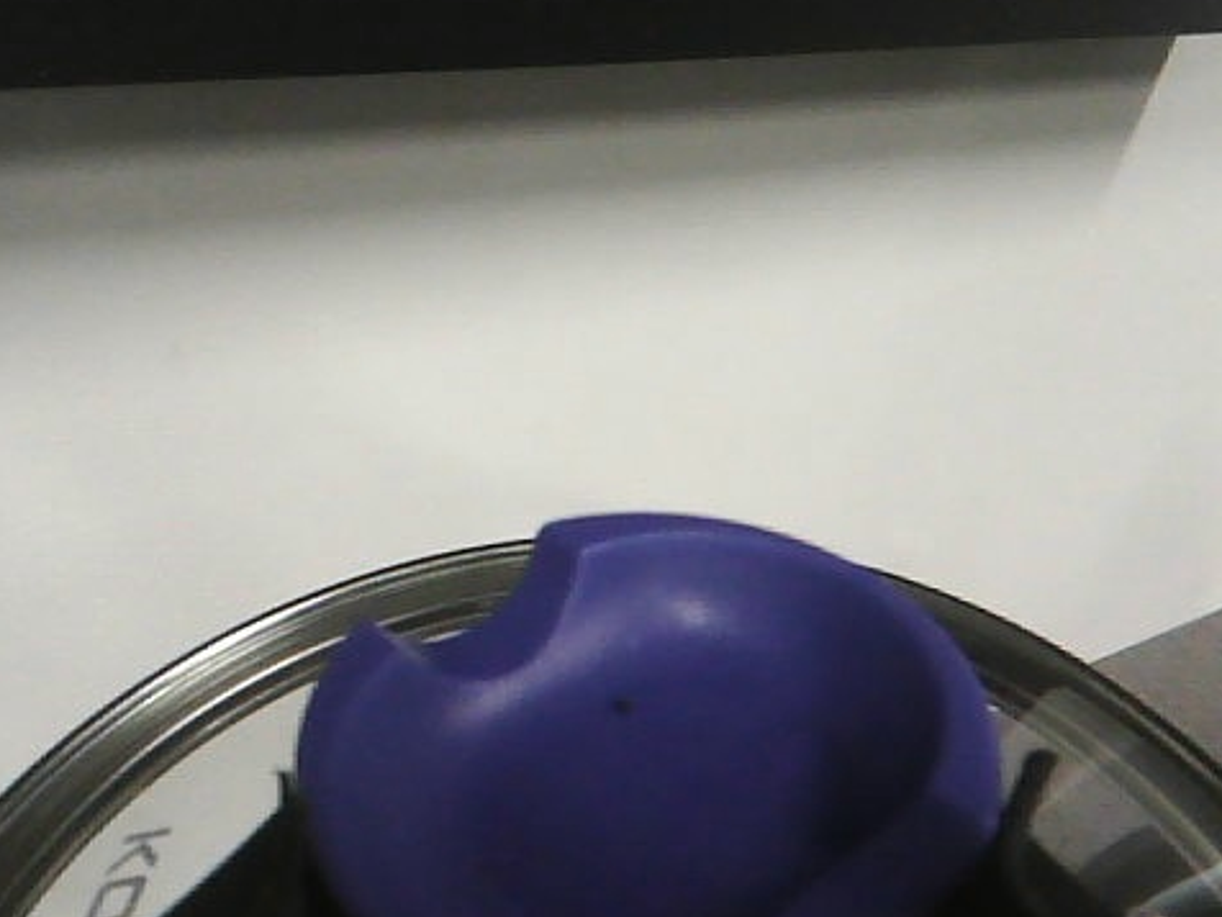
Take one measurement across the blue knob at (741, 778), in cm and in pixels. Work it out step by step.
Actual size ≈ 5.7 cm
Endpoints: (299, 778), (997, 778)
Size in the image = 997 − 299 = 698 px
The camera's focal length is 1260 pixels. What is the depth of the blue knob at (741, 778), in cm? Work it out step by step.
Depth = focal length × actual size ÷ size in the image = 1260 × 5.7 ÷ 698 = 10.3 cm
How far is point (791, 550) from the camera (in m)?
0.129
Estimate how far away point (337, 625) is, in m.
0.192
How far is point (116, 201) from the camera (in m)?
0.288
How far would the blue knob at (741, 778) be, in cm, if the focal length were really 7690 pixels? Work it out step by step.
Depth = focal length × actual size ÷ size in the image = 7690 × 5.7 ÷ 698 = 62.8 cm
